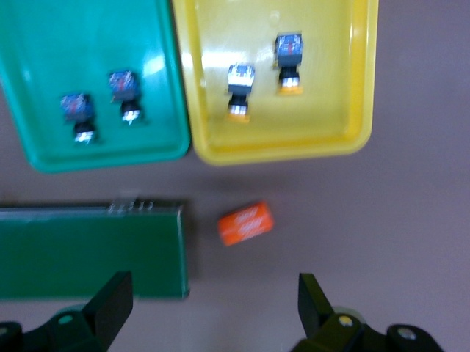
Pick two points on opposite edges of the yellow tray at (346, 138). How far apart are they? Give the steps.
Actual size ≈ 26.6 cm
Edge pixels: (184, 82), (374, 82)
Size in pixels = 374 − 184 = 190 px
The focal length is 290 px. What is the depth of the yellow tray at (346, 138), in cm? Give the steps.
Depth = focal length × actual size ÷ size in pixels = 290 × 26.6 ÷ 190 = 40.6 cm
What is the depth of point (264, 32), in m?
0.401
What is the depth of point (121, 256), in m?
0.435
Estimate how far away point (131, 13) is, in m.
0.394
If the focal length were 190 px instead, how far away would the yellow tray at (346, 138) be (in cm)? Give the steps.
Depth = focal length × actual size ÷ size in pixels = 190 × 26.6 ÷ 190 = 26.6 cm
